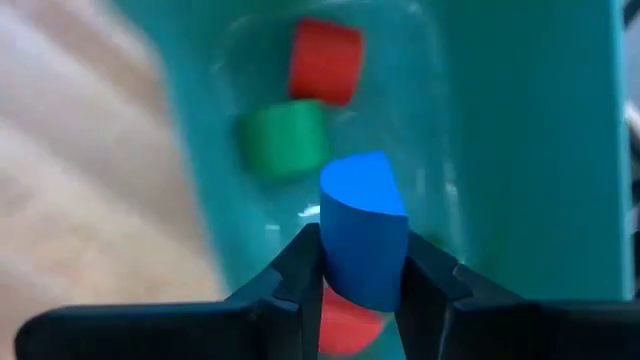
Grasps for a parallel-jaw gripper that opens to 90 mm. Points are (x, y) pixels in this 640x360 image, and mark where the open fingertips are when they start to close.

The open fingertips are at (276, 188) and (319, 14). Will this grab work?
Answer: Yes

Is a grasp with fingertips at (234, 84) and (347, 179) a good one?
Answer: Yes

